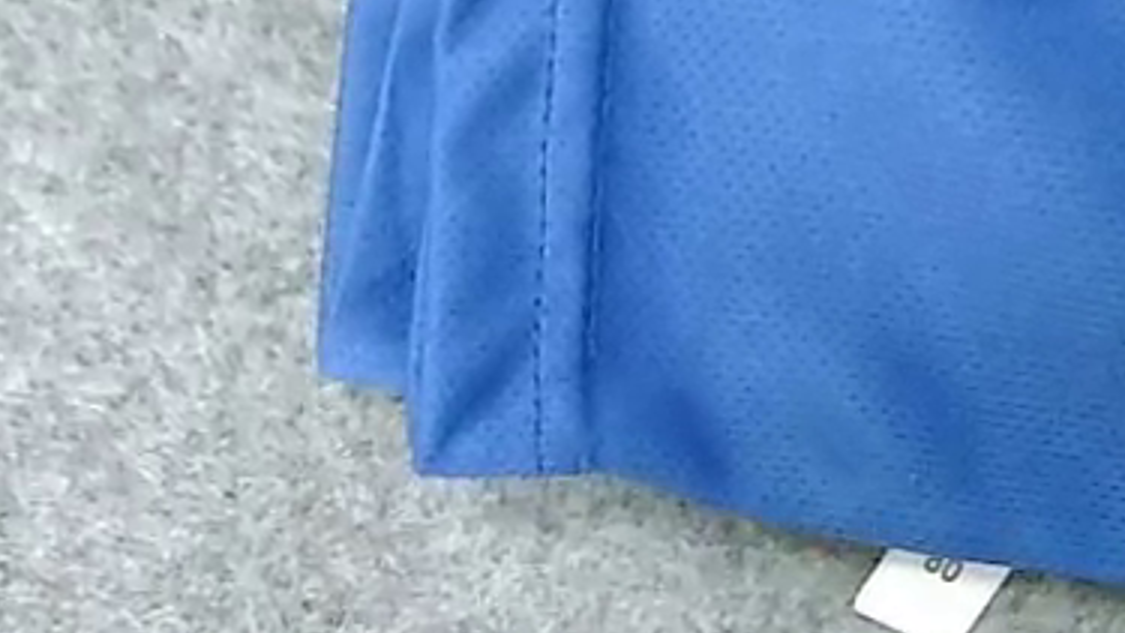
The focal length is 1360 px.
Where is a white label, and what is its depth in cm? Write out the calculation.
Pixel: (931, 598)
Opposite edges: (876, 562), (980, 614)
Apparent size = √((980 − 876)² + (614 − 562)²) = 116 px
Actual size ≈ 1.4 cm
Distance from the camera = focal length × actual size ÷ apparent size = 1360 × 1.4 ÷ 116 = 16.4 cm
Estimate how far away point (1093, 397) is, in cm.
14.4
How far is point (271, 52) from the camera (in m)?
0.148
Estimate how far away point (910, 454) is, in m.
0.148
